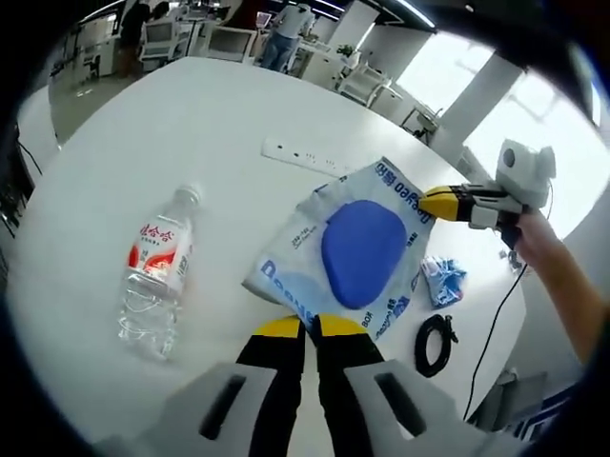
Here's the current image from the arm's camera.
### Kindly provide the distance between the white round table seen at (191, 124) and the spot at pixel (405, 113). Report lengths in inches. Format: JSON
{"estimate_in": 139.0}

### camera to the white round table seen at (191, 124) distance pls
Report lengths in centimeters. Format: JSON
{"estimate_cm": 28.6}

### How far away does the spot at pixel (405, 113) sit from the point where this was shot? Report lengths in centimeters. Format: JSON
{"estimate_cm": 275.5}

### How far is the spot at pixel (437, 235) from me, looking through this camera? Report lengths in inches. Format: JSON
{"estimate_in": 16.9}

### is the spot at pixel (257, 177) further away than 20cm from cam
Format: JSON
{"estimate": true}

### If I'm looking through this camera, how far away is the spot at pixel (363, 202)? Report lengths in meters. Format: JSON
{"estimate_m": 0.185}

